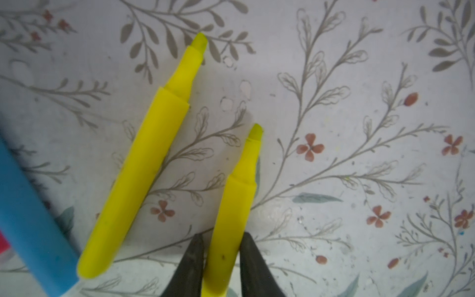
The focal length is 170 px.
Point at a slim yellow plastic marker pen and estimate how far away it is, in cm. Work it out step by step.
Location: (169, 107)
Opposite edges: (86, 278), (204, 35)
Apparent span = sqrt((204 - 86)^2 + (278 - 35)^2) = 270 px
Actual span ≈ 12.0 cm
Depth = focal length * actual span / apparent span = 170 * 12.0 / 270 = 7.6 cm
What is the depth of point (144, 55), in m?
0.077
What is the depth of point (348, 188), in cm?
9.6
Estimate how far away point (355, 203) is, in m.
0.098
